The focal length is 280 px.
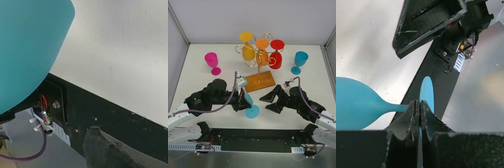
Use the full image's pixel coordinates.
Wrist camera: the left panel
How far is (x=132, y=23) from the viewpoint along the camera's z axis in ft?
1.023

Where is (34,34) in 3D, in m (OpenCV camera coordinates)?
(-0.036, -0.036, 0.202)

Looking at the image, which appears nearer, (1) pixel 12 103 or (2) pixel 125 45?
(1) pixel 12 103

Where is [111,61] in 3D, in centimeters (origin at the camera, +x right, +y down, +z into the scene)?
(3.0, -2.6, 35.5)

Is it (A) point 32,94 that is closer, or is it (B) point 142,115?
(B) point 142,115

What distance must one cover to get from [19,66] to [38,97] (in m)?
0.338

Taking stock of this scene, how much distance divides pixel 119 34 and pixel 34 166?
1.611 feet

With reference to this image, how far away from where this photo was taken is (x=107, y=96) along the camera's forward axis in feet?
1.250

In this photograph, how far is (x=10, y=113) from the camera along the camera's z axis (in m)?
0.530

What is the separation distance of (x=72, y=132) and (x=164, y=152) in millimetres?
186

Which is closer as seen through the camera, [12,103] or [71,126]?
[12,103]

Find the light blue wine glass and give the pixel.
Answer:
[15, 37]

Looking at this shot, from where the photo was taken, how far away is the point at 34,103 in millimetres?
541

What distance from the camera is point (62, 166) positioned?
1.855 ft

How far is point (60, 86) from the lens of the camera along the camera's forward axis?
472mm

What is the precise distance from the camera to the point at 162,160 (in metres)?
0.336

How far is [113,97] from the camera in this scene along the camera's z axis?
14.64 inches

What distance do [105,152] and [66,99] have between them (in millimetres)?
349
